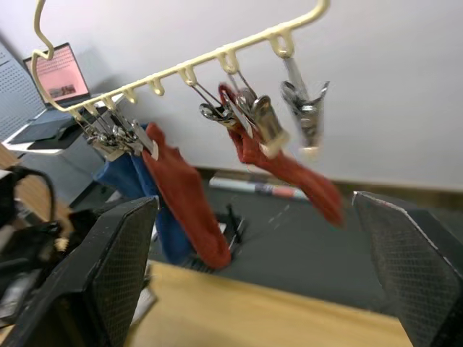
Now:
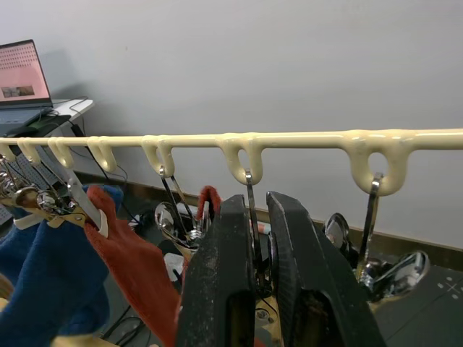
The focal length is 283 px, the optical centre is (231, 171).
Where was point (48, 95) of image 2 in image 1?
[87, 91]
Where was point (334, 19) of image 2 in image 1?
out of view
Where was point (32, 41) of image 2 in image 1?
[68, 44]
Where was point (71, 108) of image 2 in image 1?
hidden
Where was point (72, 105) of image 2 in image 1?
hidden
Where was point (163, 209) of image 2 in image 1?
moved
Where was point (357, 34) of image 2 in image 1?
out of view
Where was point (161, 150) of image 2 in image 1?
moved
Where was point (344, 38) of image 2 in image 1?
out of view
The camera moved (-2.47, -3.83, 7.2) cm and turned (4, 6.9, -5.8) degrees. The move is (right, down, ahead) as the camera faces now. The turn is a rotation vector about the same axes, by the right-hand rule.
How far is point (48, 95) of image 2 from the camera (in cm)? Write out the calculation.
In image 1: (87, 91)
Lens distortion: small
Corrected for the turn = (87, 91) rotated by (-4, -6.9, 5.8) degrees = (53, 91)
Shift in x = 53 - 48 = 5 px, too small to triangulate
Estimated depth: about 101.3 cm
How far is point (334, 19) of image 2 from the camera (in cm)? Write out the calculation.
In image 1: out of view, so can't triangulate
Estimated depth: about 66.4 cm
